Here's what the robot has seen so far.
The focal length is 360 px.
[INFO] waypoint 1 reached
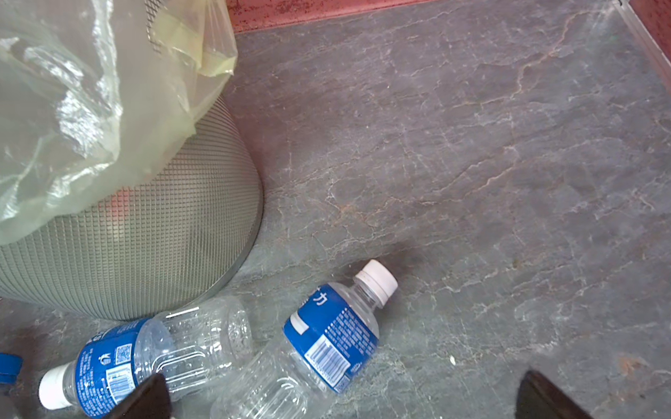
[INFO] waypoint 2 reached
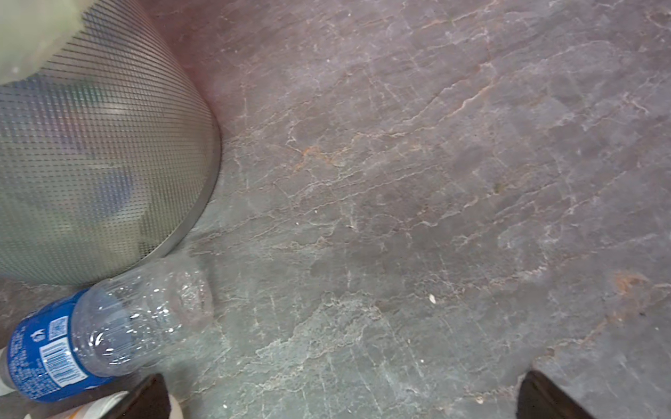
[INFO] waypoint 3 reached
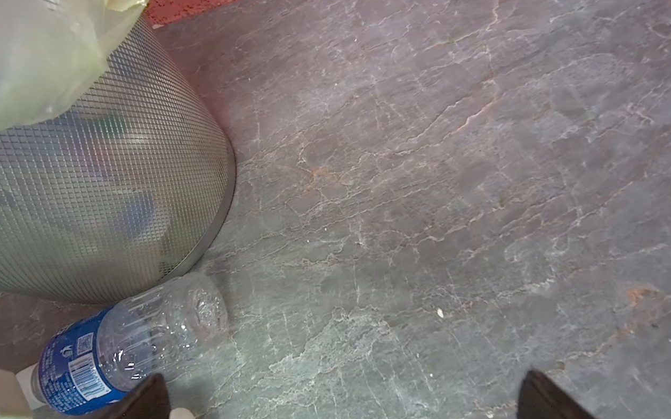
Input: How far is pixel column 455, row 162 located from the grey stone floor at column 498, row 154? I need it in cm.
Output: Approx. 3.5 centimetres
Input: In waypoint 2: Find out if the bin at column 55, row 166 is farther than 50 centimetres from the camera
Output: No
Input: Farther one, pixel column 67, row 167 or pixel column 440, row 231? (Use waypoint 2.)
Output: Pixel column 440, row 231
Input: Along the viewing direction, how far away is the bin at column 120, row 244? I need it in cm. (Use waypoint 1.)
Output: Approx. 25.4 centimetres
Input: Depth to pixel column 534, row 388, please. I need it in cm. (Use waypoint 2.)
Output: Approx. 8.8 centimetres
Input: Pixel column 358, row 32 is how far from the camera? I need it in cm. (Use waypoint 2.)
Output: Approx. 37.1 centimetres
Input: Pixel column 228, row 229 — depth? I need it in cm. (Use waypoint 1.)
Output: Approx. 32.7 centimetres
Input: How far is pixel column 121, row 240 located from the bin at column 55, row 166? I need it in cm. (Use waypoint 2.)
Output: Approx. 7.7 centimetres
